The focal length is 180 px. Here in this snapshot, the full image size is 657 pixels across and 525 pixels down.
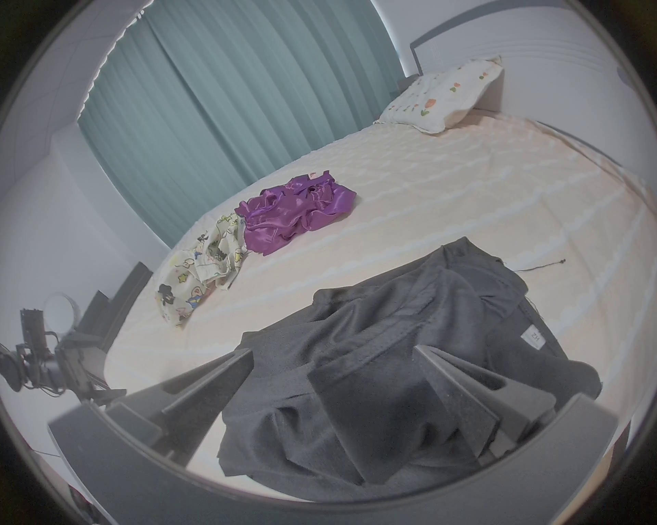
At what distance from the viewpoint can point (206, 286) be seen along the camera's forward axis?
35.3 centimetres

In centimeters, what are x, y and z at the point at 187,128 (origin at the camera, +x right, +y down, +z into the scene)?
(-126.6, -121.0, 107.2)

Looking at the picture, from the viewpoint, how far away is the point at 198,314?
32.3cm

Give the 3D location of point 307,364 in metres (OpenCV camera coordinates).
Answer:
(-0.016, 0.081, 0.129)

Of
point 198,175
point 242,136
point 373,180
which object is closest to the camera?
point 373,180

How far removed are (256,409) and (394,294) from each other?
6.47 inches

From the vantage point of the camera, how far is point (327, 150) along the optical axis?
0.872 metres

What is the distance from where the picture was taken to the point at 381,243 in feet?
0.772

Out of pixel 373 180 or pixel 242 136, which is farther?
pixel 242 136

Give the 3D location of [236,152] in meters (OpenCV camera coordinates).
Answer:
(-0.811, -0.981, 1.315)

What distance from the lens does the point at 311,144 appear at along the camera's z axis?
1.323 metres

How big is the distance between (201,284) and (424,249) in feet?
1.412

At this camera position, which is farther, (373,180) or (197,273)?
(373,180)

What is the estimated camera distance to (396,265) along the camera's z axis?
20.2 centimetres

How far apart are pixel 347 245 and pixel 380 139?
60.8 centimetres

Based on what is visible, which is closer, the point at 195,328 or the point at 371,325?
the point at 371,325

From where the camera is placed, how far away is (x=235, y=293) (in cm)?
31.1

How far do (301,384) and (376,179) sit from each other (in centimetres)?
39.9

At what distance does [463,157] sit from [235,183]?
1.793 m

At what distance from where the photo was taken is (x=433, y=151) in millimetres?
364

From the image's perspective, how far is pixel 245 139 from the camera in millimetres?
1243

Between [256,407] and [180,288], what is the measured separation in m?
0.317

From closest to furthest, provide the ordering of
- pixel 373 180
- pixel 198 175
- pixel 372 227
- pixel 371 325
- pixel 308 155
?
pixel 371 325 < pixel 372 227 < pixel 373 180 < pixel 308 155 < pixel 198 175
